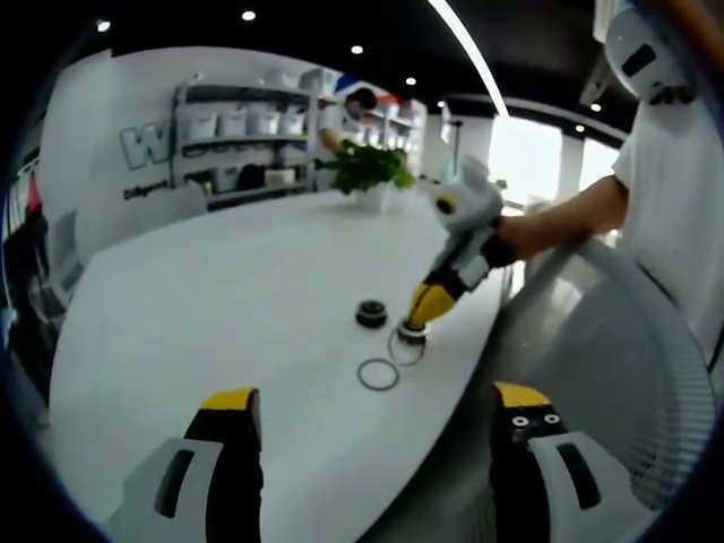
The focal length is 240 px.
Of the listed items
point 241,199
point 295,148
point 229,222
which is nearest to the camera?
point 229,222

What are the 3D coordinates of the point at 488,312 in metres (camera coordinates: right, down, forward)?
(0.194, 0.055, 0.359)

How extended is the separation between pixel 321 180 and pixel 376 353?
1445 mm

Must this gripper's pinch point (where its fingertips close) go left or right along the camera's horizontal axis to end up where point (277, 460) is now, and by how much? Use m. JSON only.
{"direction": "left", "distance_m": 0.079}

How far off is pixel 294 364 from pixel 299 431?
0.275 feet

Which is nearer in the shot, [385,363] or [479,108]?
[385,363]

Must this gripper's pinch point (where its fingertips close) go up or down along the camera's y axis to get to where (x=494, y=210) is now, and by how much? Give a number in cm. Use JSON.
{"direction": "up", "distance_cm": 13.3}

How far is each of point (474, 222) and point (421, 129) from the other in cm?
513.3

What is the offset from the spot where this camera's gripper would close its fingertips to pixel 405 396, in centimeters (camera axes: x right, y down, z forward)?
(3.2, 5.9, 10.5)

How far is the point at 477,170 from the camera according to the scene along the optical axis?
0.222m

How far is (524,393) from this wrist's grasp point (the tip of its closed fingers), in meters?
0.074

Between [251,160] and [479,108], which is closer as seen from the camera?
[251,160]

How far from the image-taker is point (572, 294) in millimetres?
221

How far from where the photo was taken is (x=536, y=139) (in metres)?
3.425

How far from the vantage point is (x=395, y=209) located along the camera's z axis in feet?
3.431

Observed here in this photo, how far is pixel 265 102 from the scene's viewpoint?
2031 mm

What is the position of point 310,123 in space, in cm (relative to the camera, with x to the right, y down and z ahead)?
(-64.1, -167.8, 216.3)

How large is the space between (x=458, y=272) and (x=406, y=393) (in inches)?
5.24

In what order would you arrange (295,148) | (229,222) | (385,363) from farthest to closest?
(295,148) > (229,222) > (385,363)

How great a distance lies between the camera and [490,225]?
238 mm

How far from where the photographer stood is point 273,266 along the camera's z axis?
1.523 feet

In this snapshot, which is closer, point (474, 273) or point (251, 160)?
point (474, 273)

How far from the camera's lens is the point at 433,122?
443.9 cm

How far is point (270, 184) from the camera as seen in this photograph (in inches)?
90.08

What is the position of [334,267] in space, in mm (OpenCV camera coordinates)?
(-70, -23, 475)

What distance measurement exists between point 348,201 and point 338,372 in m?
1.056

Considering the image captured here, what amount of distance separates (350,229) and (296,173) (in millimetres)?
2604
